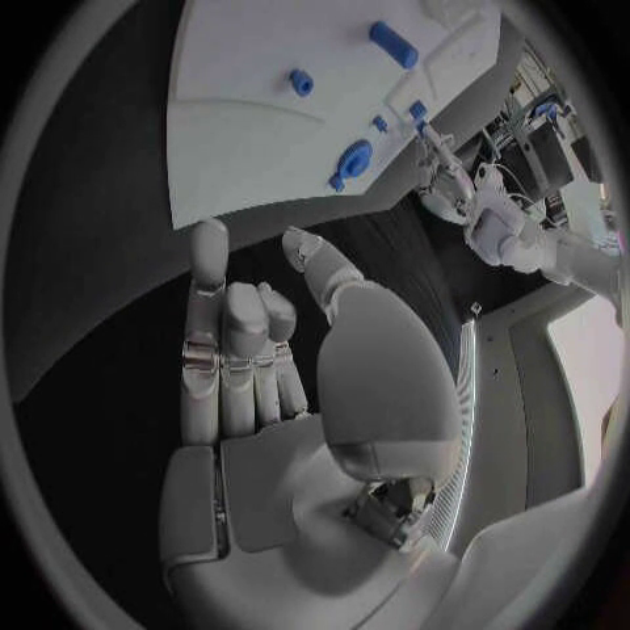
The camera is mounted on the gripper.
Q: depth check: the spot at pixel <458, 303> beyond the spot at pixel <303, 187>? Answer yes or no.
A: yes
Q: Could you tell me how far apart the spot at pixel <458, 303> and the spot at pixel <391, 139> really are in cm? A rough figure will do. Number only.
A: 316
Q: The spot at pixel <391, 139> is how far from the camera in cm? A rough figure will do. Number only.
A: 23
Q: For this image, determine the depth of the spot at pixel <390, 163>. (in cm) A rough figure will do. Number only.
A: 32
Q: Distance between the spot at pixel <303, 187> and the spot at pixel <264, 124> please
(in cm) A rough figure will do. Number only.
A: 13
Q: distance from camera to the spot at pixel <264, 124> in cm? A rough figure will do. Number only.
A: 12
